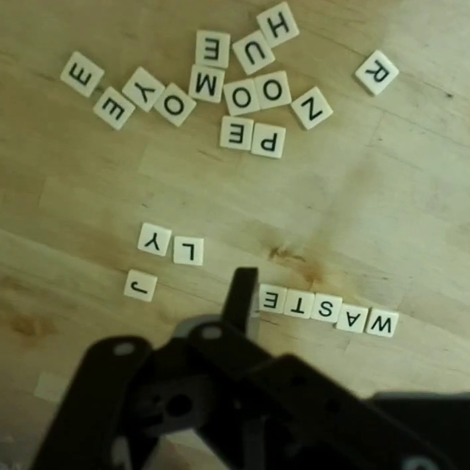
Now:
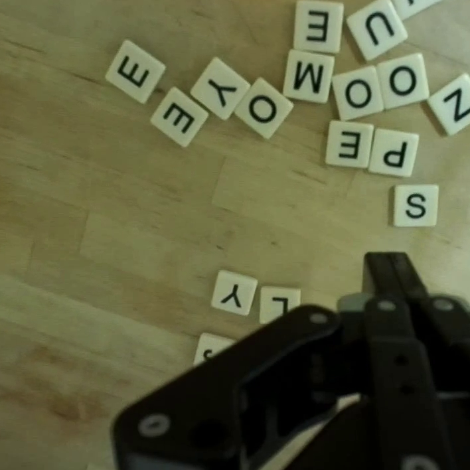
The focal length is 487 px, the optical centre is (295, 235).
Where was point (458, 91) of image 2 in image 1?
[311, 99]
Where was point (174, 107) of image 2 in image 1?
[110, 101]
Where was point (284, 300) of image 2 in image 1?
[191, 245]
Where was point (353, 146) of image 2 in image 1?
[239, 134]
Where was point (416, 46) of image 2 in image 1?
[282, 66]
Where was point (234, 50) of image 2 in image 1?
[153, 62]
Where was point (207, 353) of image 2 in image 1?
[134, 284]
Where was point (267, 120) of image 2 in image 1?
[177, 113]
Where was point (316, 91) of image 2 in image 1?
[212, 94]
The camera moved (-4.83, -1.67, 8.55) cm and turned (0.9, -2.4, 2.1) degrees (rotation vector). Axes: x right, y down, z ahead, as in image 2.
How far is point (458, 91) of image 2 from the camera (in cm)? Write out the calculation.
Same point in image 1: (311, 99)
Lens distortion: small
Without the rotation = (311, 99) rotated by (-0.9, 2.4, -2.1) degrees = (326, 106)
Parallax in x = 326 - 458 = -132 px
Pixels from centre = 326 - 295 = 31 px
Depth = (focal length · move right - pixels from centre · move ahead) / parallax = (487 · (-4.83) - 31 · 8.55) / (-132) = (-2352.21 - 265.05) / (-132) = -2617.26 / (-132) = 19.8 cm
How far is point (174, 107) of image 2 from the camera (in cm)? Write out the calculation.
Same point in image 1: (110, 101)
Lens distortion: small
Without the rotation = (110, 101) rotated by (-0.9, 2.4, -2.1) degrees = (129, 117)
Parallax in x = 129 - 174 = -45 px
Pixels from centre = 129 - 295 = -166 px
Depth = (focal length · move right - pixels from centre · move ahead) / parallax = (487 · (-4.83) - (-166) · 8.55) / (-45) = (-2352.21 - (-1419.3)) / (-45) = -932.91 / (-45) = 20.7 cm
